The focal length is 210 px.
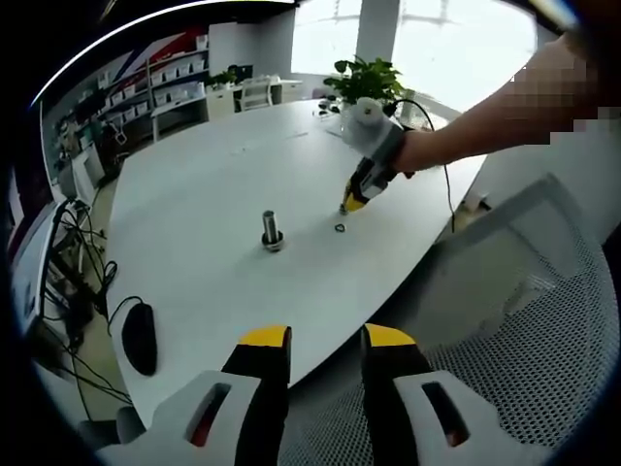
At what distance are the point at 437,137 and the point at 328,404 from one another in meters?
0.37

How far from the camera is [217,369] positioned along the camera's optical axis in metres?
0.19

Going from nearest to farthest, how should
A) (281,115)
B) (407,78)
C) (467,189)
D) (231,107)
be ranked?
1. (467,189)
2. (281,115)
3. (407,78)
4. (231,107)

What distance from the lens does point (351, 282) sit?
0.30 meters

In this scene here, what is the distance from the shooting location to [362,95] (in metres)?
0.85

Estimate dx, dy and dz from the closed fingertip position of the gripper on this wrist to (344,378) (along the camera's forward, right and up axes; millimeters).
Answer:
(82, 29, -121)

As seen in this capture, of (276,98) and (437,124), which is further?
(276,98)

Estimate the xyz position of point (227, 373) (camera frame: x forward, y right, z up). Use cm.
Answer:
(5.8, -3.6, -5.1)

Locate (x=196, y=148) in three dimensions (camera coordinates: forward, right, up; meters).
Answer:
(0.620, -0.478, 0.333)

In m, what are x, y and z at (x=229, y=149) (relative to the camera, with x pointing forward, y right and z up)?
(0.599, -0.314, 0.293)

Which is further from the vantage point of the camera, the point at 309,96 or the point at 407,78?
the point at 309,96

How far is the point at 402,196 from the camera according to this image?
0.46m

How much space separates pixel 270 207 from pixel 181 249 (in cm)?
19.4

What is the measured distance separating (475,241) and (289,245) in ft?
1.03

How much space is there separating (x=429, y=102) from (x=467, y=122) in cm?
259.0

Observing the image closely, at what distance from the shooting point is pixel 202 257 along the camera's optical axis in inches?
11.95

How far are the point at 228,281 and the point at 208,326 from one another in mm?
78

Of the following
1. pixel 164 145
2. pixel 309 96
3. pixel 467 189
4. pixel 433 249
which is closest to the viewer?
pixel 433 249

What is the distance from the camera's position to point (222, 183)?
0.45 metres

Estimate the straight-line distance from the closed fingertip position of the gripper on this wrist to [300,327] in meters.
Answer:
0.14

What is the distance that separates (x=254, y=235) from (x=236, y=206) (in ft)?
0.32

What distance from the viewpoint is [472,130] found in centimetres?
19.5

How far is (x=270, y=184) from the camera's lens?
45.5cm

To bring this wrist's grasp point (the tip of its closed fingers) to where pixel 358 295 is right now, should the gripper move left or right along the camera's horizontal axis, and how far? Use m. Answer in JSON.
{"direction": "right", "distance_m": 0.054}

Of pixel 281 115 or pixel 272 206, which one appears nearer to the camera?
pixel 272 206

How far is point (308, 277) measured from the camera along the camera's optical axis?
299 millimetres

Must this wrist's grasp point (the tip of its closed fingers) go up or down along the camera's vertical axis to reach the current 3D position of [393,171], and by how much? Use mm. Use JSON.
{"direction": "up", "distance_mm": 148}
